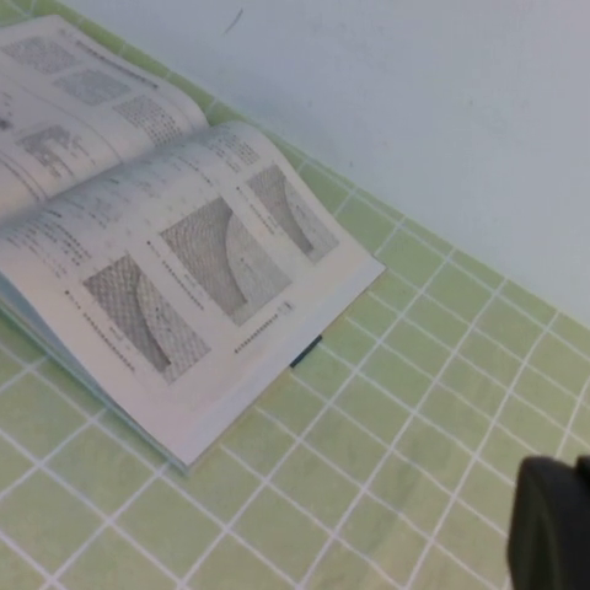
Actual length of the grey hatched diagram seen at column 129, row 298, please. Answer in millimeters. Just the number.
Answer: 79
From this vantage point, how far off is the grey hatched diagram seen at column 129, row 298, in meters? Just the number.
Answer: 0.46
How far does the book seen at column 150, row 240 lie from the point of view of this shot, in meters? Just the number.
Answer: 0.49
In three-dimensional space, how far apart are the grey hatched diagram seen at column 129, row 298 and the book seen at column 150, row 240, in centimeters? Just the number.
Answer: 5
